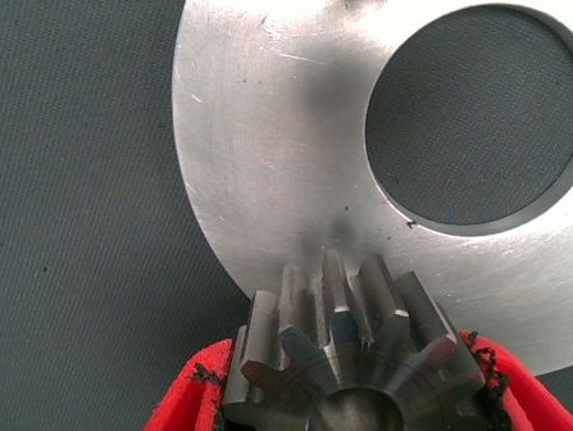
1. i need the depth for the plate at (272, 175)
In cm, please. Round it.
11 cm.
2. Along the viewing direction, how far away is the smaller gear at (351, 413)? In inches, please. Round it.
3 in.
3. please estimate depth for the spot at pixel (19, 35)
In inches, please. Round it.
5 in.
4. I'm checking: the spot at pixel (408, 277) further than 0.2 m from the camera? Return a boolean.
False
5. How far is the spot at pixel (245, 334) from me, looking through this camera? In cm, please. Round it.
9 cm.
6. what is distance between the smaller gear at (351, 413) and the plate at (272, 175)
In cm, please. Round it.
6 cm.
